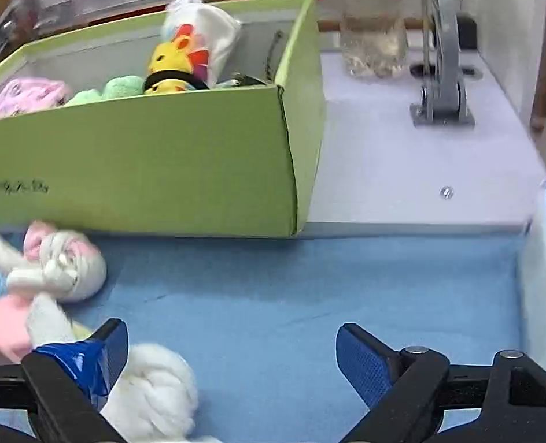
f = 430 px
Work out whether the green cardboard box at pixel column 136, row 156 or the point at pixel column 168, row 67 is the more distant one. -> the point at pixel column 168, row 67
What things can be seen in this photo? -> A green box holding soft toys, more soft toys on a blue surface, a metal fixture, a clear container and black gripper fingers.
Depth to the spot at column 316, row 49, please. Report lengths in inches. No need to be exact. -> 11 inches
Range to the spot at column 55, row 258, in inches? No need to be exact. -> 9 inches
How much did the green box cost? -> Can't tell from the photo.
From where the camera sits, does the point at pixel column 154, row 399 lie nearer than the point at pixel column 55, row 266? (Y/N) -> Y
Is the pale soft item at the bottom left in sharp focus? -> No, it looks blurry.
